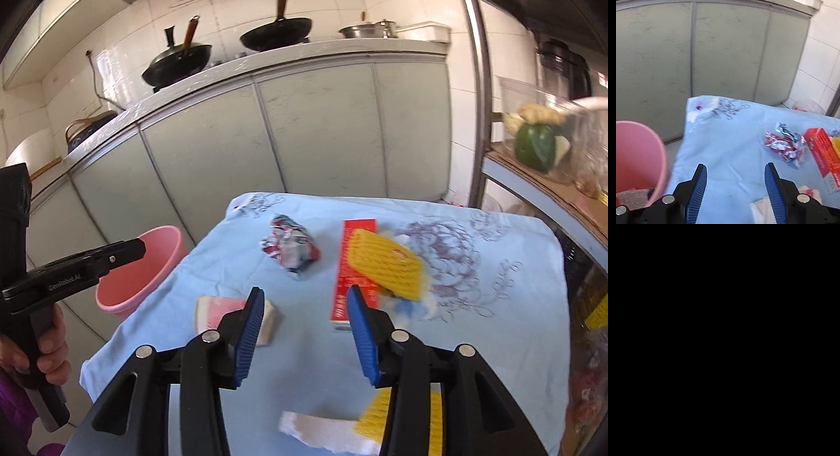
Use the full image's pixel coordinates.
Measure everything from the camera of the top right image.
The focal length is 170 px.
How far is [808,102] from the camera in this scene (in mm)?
996

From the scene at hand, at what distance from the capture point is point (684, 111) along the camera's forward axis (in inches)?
30.84

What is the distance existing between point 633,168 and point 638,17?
1.533 feet

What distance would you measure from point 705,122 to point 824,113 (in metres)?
0.918

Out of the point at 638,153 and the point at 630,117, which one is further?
the point at 630,117

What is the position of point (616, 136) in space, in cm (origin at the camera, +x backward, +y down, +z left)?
(-29.1, 4.5, 23.6)

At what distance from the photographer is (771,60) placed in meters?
0.906

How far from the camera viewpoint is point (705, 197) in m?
0.204

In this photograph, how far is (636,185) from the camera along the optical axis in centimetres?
35.3

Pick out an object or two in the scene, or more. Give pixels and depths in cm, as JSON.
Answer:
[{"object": "counter", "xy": [732, 148], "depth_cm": 27.9}, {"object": "long red cardboard box", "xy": [828, 160], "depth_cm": 24.3}]

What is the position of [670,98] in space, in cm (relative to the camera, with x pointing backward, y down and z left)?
(-70.2, -6.1, 25.1)

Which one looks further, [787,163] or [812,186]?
[787,163]

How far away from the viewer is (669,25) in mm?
519

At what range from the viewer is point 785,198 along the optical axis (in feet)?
0.243

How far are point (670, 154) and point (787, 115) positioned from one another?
2.121ft

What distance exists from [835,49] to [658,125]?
107.2 centimetres

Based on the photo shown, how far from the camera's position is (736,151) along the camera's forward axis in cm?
27.4

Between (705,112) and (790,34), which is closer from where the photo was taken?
(705,112)
